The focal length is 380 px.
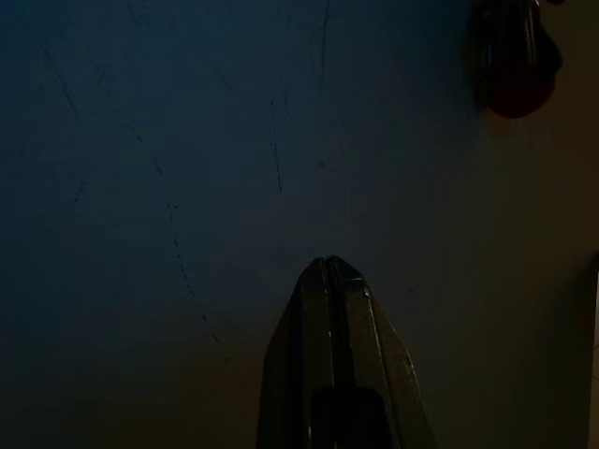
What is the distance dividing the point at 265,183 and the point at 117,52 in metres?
0.067

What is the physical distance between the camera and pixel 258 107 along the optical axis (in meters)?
0.148

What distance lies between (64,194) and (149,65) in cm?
5.1

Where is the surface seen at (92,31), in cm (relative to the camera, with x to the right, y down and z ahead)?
(-6.5, -6.1, 11.7)

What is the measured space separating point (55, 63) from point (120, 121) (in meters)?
0.024

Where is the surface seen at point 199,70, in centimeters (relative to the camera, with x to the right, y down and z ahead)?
(-3.6, -5.6, 13.5)

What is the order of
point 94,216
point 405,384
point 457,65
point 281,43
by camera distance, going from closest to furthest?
point 405,384, point 94,216, point 281,43, point 457,65

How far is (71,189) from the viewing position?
0.117 metres

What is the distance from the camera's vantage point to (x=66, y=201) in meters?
0.116

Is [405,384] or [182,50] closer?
[405,384]

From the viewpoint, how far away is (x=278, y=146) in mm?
153

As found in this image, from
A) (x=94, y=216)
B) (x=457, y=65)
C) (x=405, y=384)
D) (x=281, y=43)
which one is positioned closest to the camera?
(x=405, y=384)

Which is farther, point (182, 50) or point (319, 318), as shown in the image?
point (182, 50)

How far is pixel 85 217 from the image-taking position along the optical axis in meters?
0.119

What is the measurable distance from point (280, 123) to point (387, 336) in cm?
10.4

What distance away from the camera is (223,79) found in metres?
0.140

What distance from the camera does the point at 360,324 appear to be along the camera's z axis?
76 millimetres

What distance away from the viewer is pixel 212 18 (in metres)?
0.136

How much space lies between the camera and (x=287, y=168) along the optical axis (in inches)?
6.14

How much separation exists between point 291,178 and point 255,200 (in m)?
0.019

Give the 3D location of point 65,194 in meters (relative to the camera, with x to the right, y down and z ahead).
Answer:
(-0.073, -0.010, 0.116)

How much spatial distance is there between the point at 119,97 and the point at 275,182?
0.208ft

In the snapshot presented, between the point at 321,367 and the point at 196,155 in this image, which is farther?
the point at 196,155
